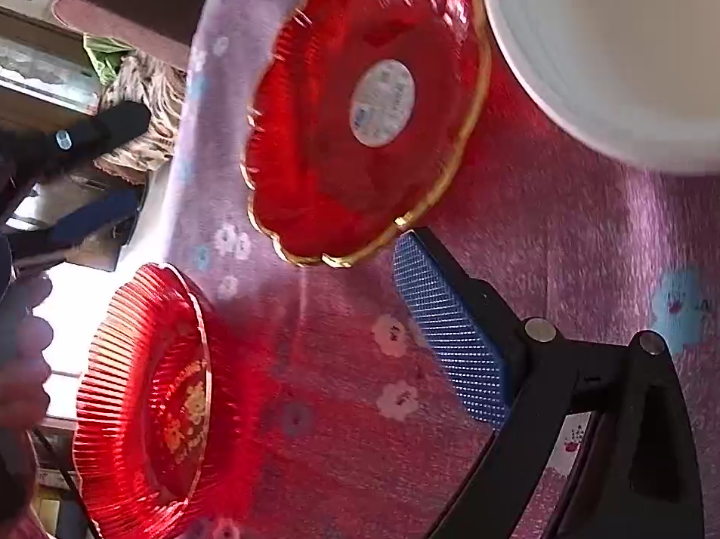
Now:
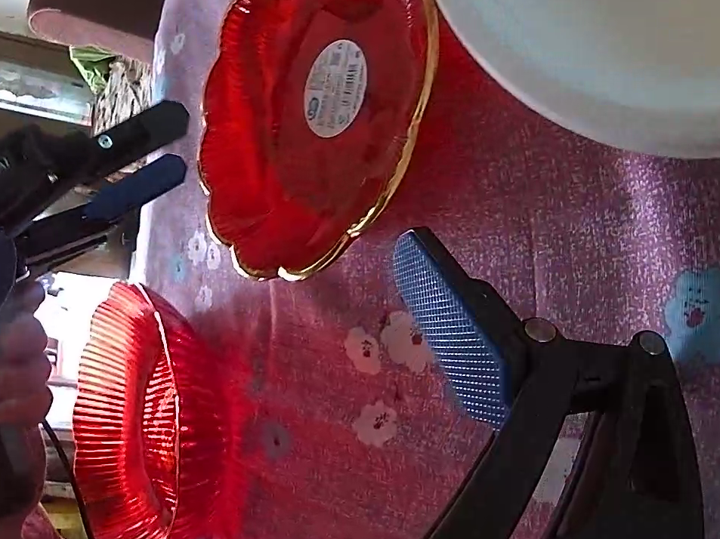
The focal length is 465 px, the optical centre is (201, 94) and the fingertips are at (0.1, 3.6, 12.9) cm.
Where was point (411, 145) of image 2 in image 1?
[458, 158]
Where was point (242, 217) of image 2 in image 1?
[285, 209]
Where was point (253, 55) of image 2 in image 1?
[303, 66]
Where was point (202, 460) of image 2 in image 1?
[213, 440]
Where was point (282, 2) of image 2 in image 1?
[335, 20]
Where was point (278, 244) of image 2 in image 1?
[318, 236]
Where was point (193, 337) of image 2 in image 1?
[214, 322]
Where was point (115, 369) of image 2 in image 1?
[126, 351]
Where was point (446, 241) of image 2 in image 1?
[470, 241]
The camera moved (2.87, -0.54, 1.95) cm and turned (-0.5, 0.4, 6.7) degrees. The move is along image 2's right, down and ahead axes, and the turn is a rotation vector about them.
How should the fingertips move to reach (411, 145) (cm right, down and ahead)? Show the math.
Same point in image 1: (458, 158)
Lens distortion: too large to triangulate
Estimated depth ≈ 11.9 cm
Right of the camera ≈ 5.8 cm
Down from the camera ≈ 1.4 cm
Offset = (right, down, depth) - fingertips = (5.8, 1.4, 11.9) - (0.1, 3.6, 12.9) = (5.7, -2.2, -1.0) cm
Between the fingers? no
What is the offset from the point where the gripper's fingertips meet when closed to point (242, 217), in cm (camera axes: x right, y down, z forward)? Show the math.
Same point in image 1: (285, 209)
Lens distortion: small
Without the rotation = (285, 209) rotated by (0.5, -0.4, -6.7) degrees = (294, 194)
Parallax in x = 294 - 242 = 52 px
Pixels from centre = 294 - 201 = 93 px
Depth = (focal length · move right - pixels from centre · move ahead) / parallax = (465 · 2.87 - 93 · 1.95) / 52 = (1334.55 - 181.35) / 52 = 1153.2 / 52 = 22.2 cm
Right of the camera ≈ 2.0 cm
Down from the camera ≈ 6.0 cm
Offset = (right, down, depth) - fingertips = (2.0, 6.0, 22.2) - (0.1, 3.6, 12.9) = (1.9, 2.4, 9.3) cm
Between the fingers? no
